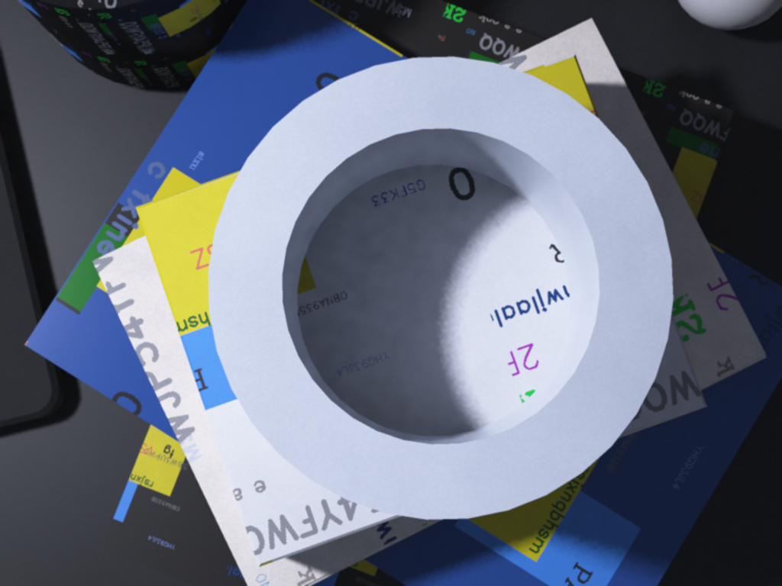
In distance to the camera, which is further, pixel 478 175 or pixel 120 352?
pixel 120 352

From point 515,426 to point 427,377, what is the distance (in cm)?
5.3

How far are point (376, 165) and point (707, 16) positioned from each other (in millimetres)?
156

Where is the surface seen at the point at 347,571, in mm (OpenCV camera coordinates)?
(-14, 90, 397)

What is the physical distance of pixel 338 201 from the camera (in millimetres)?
341

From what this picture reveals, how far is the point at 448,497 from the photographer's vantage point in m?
0.288

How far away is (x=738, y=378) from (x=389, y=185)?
13.1 cm

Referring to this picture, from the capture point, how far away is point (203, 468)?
0.369 m

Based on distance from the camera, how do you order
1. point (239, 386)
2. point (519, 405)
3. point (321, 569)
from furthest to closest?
point (321, 569), point (519, 405), point (239, 386)

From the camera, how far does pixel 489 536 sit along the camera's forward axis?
381 millimetres

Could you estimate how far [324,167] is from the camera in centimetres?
29.4

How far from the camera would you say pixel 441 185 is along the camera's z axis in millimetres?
343

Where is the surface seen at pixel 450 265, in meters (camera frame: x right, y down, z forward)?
(0.016, -0.008, 0.341)

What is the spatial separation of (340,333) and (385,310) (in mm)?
14

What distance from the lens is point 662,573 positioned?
14.97 inches

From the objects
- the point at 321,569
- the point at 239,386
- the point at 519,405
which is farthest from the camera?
the point at 321,569

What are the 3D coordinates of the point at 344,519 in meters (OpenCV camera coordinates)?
(-0.013, 0.062, 0.335)

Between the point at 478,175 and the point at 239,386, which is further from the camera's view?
the point at 478,175

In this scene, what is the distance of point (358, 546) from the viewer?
0.367 metres

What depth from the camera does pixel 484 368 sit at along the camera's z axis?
33.9 cm

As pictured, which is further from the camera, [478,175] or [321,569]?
[321,569]

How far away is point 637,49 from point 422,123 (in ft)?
0.571
